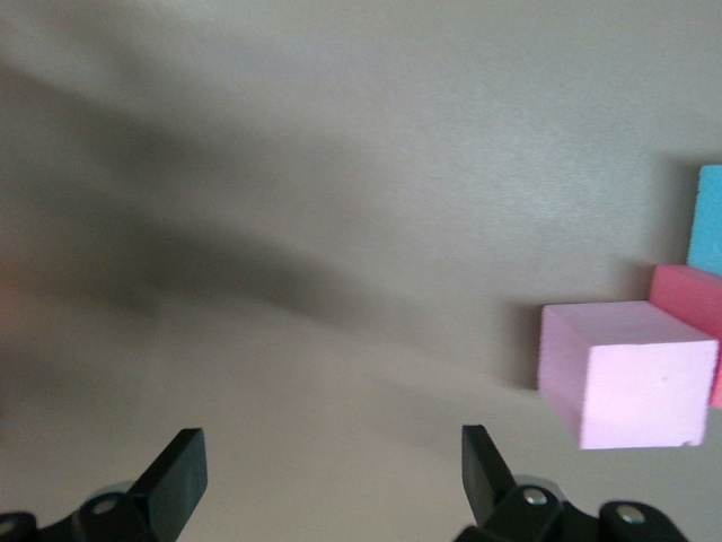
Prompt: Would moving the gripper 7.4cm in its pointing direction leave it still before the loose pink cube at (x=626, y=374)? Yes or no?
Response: No

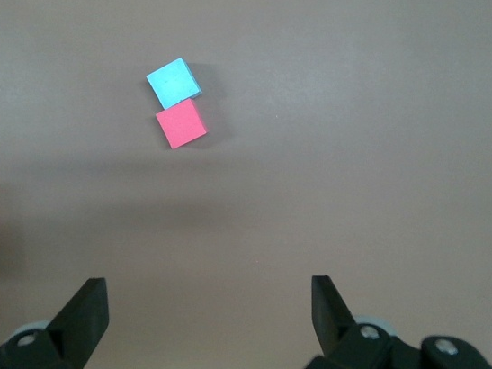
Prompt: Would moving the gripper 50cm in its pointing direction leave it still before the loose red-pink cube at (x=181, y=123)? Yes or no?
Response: No

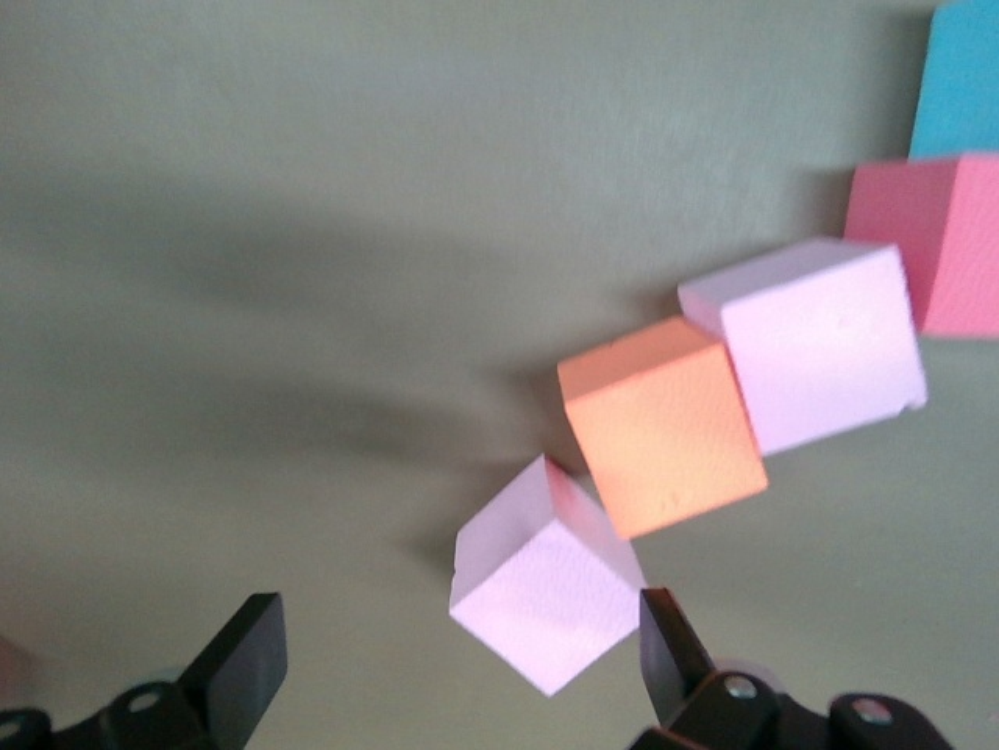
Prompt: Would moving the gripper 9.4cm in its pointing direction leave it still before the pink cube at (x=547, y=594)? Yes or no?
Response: No

